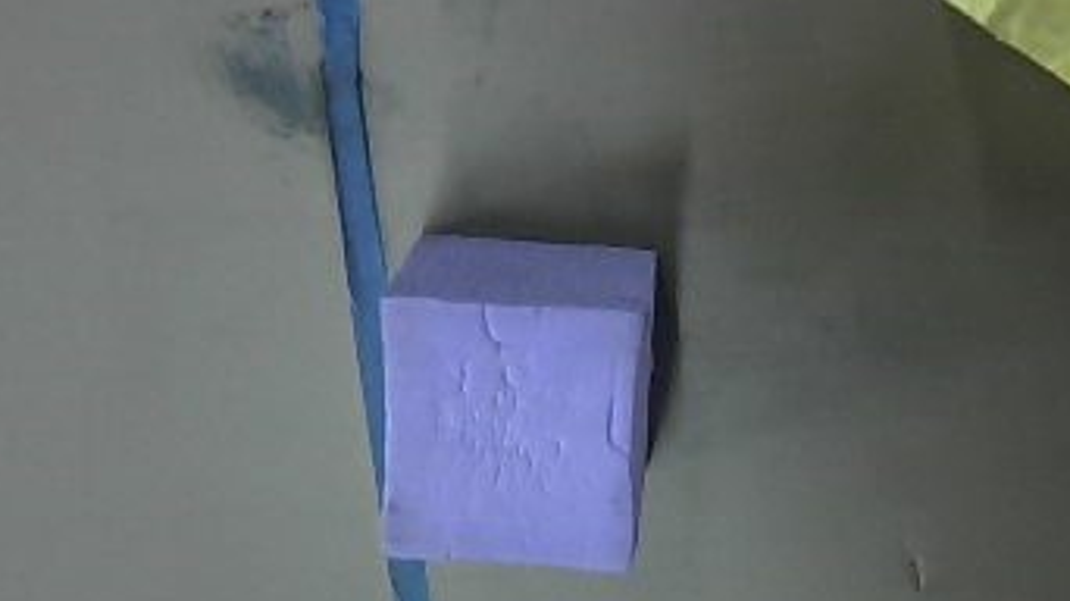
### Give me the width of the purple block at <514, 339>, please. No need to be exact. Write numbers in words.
Six centimetres.

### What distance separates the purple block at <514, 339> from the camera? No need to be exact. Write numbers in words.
Thirty-one centimetres.

